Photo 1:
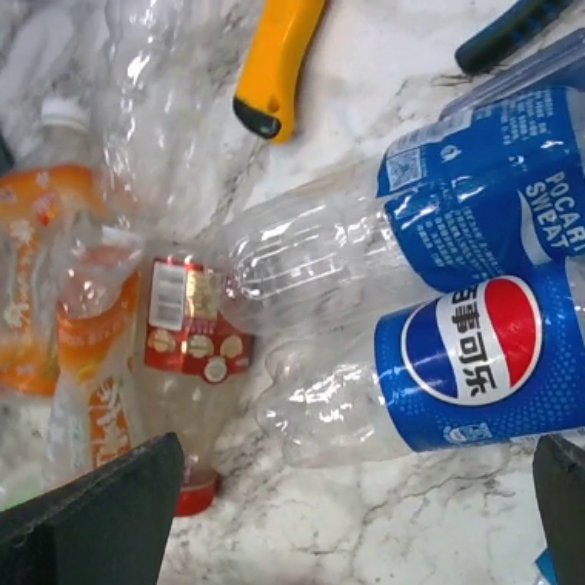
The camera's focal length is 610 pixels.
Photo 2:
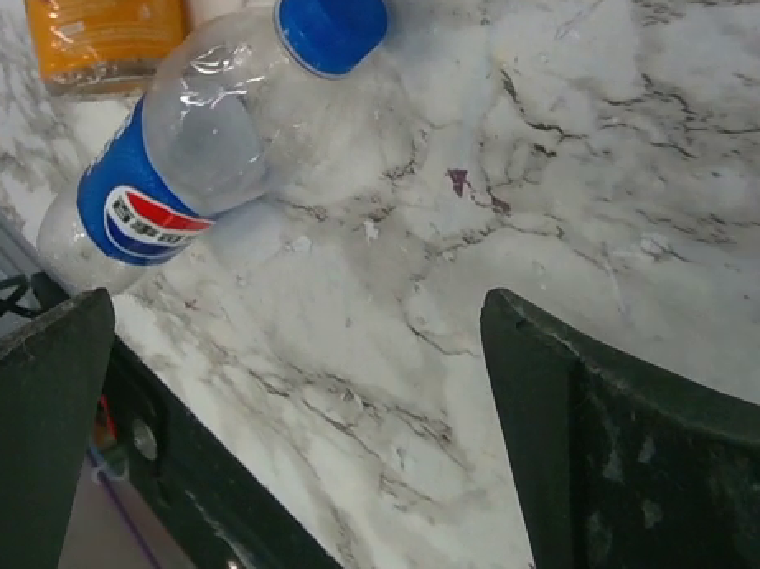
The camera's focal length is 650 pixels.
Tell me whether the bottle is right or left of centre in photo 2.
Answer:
left
